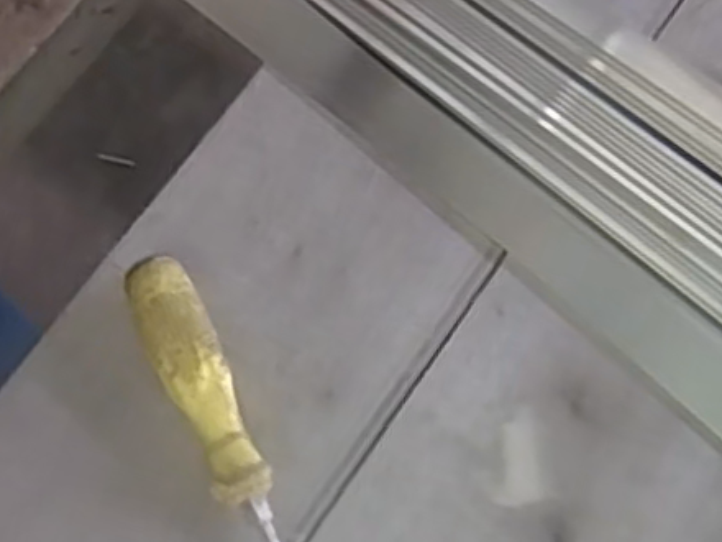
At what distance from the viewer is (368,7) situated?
45.8 cm

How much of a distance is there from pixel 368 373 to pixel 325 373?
1.9cm

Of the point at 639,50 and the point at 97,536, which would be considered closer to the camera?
the point at 97,536

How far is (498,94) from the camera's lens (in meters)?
0.441

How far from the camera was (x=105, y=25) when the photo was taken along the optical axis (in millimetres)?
646

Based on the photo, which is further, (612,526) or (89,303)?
(89,303)

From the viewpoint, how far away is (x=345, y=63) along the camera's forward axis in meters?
0.453

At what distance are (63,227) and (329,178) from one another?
77.3 cm

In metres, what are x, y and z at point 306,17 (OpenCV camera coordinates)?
(-0.027, -0.124, 0.460)

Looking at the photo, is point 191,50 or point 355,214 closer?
point 355,214

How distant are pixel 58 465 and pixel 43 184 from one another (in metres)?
0.802

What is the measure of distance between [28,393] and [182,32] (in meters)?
0.874

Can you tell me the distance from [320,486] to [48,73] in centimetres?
38.0

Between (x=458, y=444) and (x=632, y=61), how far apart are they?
0.202 metres

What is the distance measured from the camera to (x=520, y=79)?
44.3 centimetres

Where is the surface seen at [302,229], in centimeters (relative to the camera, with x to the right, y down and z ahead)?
(-2.7, -1.9, 43.3)

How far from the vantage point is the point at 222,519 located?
395 mm

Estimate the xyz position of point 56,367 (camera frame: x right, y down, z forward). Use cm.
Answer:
(-13.6, 4.3, 41.6)

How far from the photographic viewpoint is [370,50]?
0.454 metres

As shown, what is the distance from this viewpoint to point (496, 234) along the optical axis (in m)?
0.425

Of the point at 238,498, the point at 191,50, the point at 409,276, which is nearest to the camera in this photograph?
the point at 238,498

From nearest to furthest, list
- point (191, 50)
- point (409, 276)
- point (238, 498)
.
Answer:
point (238, 498) < point (409, 276) < point (191, 50)

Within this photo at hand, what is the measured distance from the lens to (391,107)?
445mm
